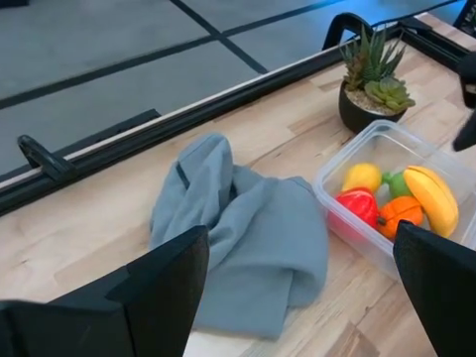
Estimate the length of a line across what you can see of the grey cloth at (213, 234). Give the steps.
Physical span ≈ 19.5 cm
Endpoints: (155, 203), (320, 291)
Span in pixels = √((320 − 155)² + (291 − 203)²) = 187 px
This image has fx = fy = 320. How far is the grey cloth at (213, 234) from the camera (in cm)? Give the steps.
Depth = focal length × physical span ÷ span in pixels = 320 × 19.5 ÷ 187 = 33.4 cm
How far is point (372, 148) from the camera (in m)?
0.422
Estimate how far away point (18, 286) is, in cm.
30.3
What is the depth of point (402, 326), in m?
0.330
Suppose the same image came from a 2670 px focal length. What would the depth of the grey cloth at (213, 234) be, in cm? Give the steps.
Depth = focal length × physical span ÷ span in pixels = 2670 × 19.5 ÷ 187 = 278.4 cm
